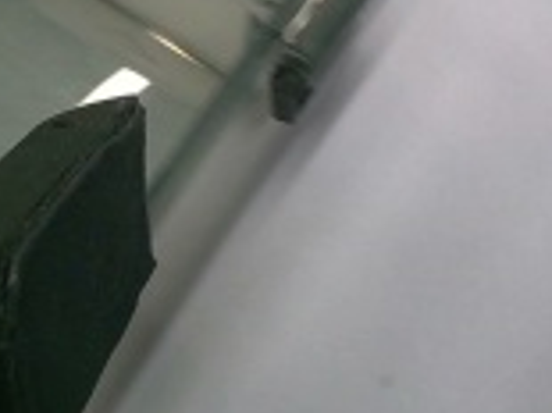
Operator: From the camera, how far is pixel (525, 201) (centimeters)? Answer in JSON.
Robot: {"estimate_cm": 16.5}
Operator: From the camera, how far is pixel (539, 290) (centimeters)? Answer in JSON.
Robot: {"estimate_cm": 16.2}
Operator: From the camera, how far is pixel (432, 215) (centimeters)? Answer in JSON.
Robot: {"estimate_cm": 16.2}
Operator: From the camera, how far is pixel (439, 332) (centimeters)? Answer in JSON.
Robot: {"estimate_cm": 15.9}
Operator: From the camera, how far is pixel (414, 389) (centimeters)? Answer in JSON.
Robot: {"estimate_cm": 15.7}
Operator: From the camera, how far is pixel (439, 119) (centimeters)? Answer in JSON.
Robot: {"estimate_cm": 16.5}
